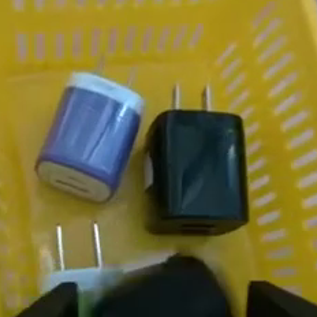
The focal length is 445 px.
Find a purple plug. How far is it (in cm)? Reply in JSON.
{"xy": [88, 136], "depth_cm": 14.9}
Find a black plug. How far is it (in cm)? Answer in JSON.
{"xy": [198, 174], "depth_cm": 15.0}
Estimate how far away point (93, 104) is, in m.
0.151
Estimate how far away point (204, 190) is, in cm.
14.9
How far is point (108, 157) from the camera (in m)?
0.149
